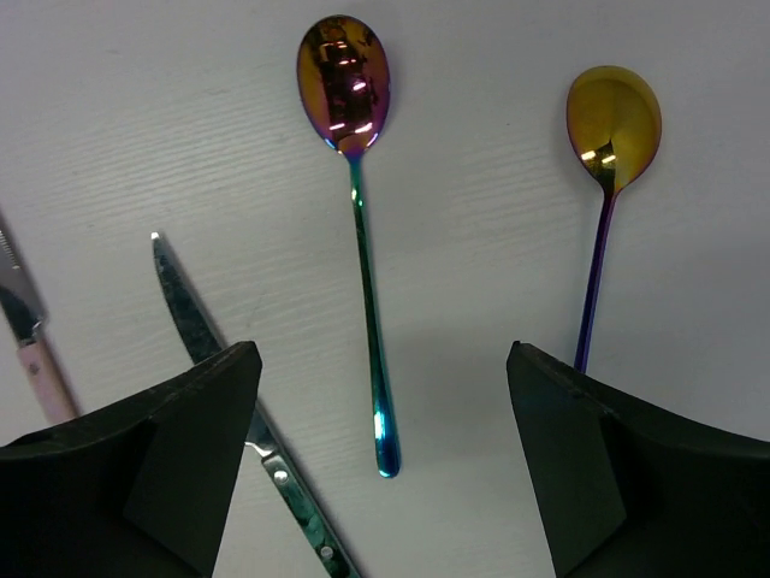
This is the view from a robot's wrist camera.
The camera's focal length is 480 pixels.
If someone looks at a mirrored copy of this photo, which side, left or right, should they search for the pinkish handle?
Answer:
Right
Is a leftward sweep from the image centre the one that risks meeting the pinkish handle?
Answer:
Yes
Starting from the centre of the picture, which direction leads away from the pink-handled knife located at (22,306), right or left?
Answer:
Right
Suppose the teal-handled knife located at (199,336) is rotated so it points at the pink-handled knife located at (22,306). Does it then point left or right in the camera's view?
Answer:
Left
